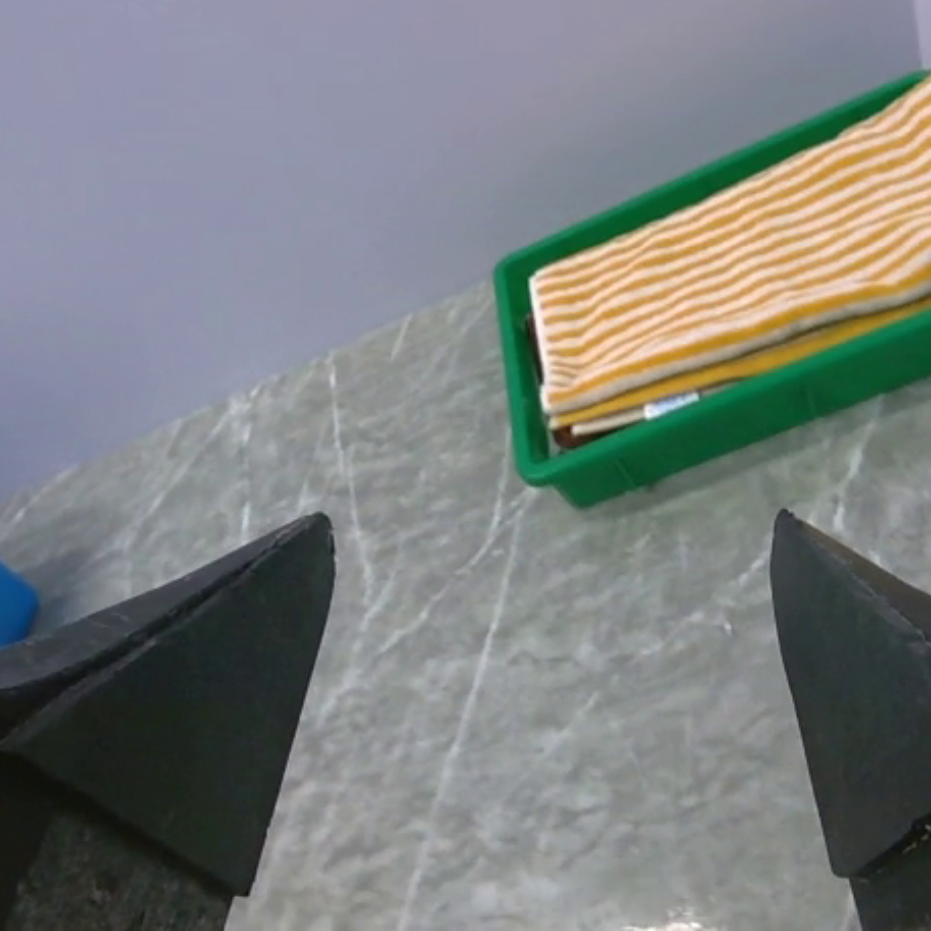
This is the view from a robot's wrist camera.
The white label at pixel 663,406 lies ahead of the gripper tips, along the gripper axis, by 26 cm.
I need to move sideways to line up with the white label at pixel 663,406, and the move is 6 cm to the right.
